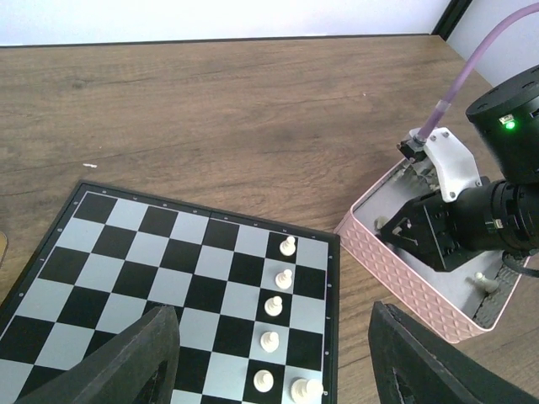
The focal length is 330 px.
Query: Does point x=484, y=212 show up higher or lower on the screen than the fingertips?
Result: Higher
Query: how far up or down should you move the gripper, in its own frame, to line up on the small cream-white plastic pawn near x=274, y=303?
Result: Down: 5in
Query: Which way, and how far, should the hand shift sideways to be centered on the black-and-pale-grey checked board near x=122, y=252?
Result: Left: 6in
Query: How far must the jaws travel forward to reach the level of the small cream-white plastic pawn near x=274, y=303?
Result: 6in
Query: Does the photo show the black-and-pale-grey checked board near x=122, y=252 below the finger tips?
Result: No
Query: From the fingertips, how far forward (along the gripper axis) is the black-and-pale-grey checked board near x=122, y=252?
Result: 7in
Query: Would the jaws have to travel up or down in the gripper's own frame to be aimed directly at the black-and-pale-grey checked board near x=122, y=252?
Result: Down
